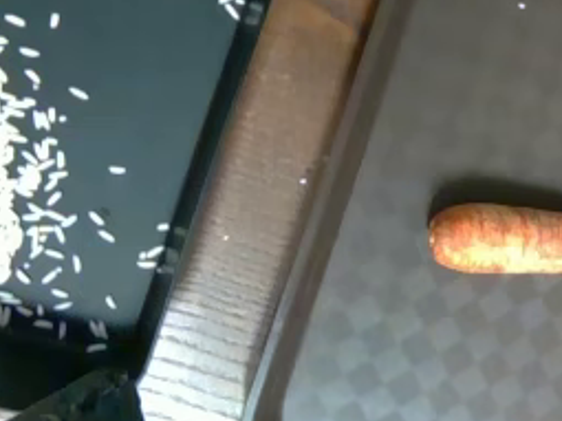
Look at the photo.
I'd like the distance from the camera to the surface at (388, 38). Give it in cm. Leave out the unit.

28.2

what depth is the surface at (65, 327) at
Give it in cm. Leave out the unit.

29.5

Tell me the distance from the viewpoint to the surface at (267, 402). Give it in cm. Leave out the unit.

30.2

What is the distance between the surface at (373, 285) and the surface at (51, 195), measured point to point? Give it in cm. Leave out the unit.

12.6

